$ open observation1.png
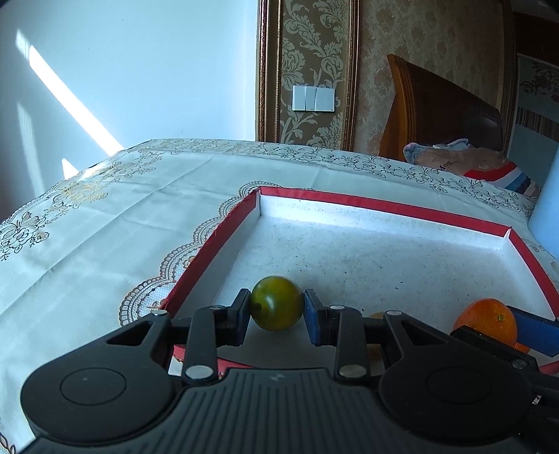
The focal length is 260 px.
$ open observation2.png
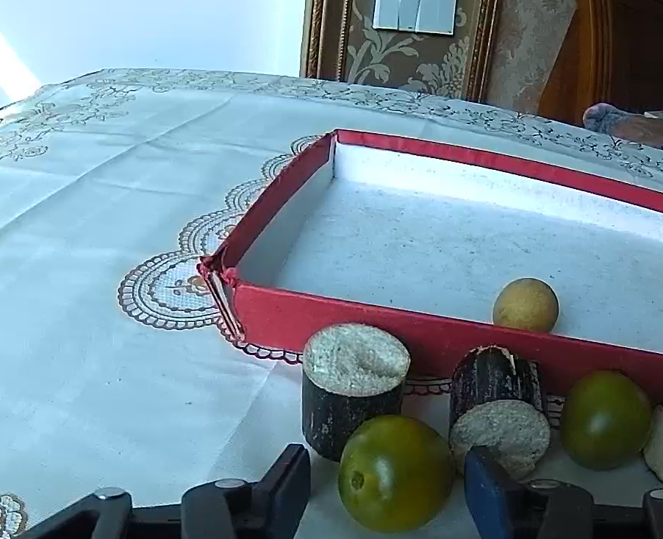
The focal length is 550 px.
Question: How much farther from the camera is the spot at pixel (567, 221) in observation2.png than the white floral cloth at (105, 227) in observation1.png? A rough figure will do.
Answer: 8 centimeters.

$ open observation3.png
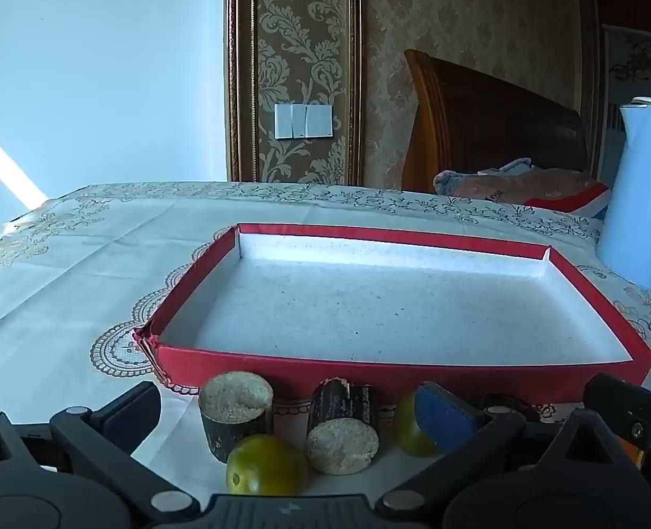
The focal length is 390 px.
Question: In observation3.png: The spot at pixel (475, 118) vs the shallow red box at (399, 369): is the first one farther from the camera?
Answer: Yes.

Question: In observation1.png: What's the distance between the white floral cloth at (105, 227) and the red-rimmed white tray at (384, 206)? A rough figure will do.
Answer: Approx. 32 centimeters.

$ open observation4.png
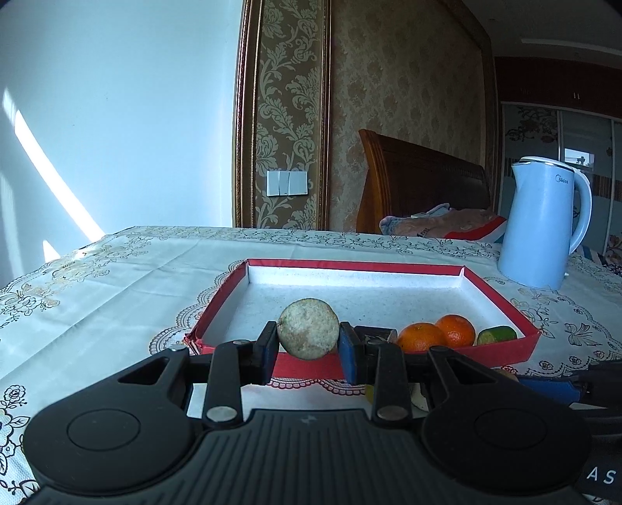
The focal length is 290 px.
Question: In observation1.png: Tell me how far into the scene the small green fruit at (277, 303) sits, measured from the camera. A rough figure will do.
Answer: Approx. 13 centimeters.

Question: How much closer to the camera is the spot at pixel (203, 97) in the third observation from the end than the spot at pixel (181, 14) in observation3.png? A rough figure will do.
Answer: 18 centimeters.

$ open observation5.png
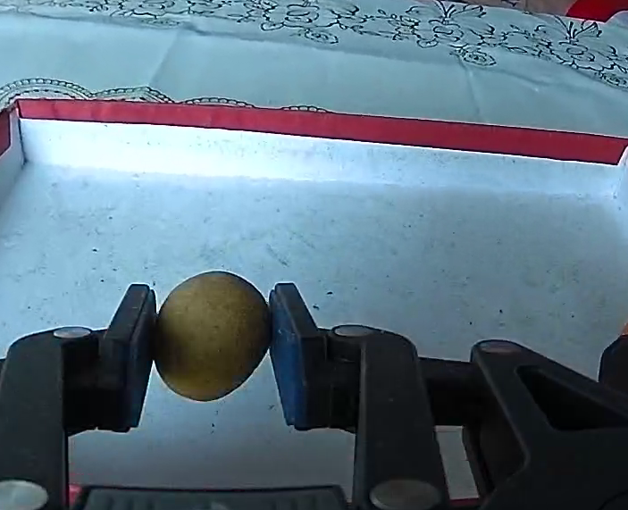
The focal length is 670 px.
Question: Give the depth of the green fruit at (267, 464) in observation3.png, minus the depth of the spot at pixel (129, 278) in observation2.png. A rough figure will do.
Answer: -12 centimeters.

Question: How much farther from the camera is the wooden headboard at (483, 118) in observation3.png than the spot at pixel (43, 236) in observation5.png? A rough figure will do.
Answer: 111 centimeters.

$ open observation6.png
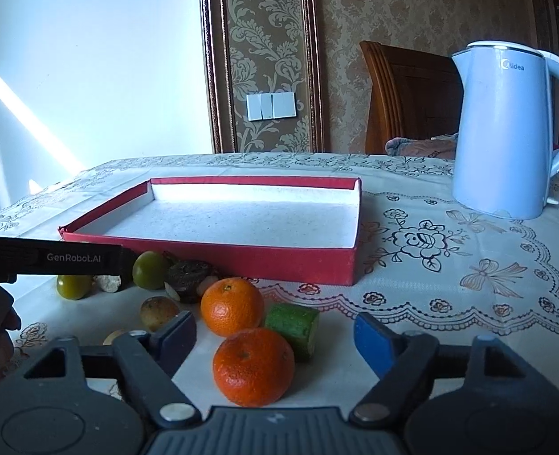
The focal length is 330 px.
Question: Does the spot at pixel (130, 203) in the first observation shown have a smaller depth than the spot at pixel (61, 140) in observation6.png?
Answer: Yes.

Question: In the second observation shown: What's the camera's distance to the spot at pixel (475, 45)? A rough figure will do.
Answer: Approx. 103 centimeters.

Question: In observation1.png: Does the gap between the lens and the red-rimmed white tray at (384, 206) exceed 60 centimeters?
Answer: No.

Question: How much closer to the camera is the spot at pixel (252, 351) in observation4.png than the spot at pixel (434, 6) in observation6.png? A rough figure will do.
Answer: 117 centimeters.

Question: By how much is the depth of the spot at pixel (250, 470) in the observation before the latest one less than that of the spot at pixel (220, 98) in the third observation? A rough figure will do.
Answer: 65 centimeters.

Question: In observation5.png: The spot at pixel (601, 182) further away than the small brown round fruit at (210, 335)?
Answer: Yes.

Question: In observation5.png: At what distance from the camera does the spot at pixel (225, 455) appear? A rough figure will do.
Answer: Approx. 20 centimeters.

